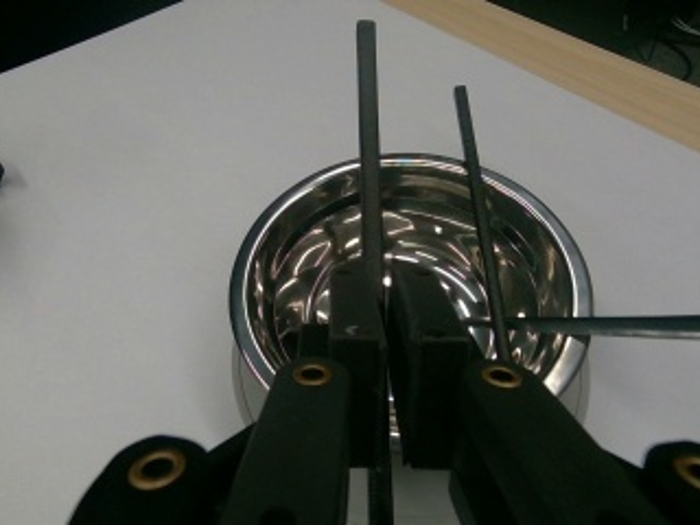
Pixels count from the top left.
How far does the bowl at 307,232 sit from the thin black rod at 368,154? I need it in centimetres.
10 centimetres
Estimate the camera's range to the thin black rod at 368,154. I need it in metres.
0.12 metres
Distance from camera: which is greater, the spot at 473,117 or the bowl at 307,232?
the spot at 473,117
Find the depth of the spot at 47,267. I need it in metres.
0.26 metres
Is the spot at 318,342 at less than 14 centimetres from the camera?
yes
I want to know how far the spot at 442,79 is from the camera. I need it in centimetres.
35 centimetres
